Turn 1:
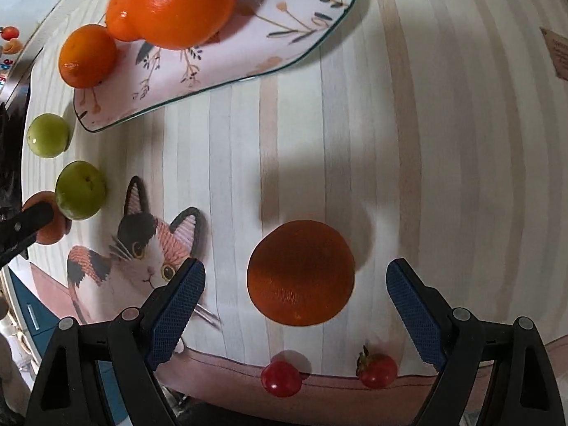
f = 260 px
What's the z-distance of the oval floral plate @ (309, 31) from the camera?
The camera is 13.2 centimetres from the oval floral plate @ (309, 31).
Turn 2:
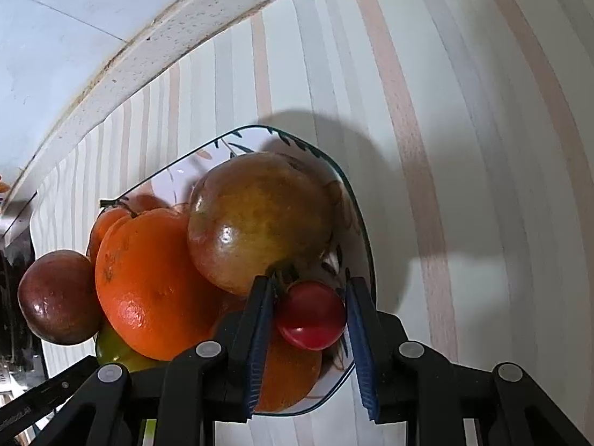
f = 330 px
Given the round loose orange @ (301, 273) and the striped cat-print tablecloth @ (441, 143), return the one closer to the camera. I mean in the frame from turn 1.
That's the round loose orange.
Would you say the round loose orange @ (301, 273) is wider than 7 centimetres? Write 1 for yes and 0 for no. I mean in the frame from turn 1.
0
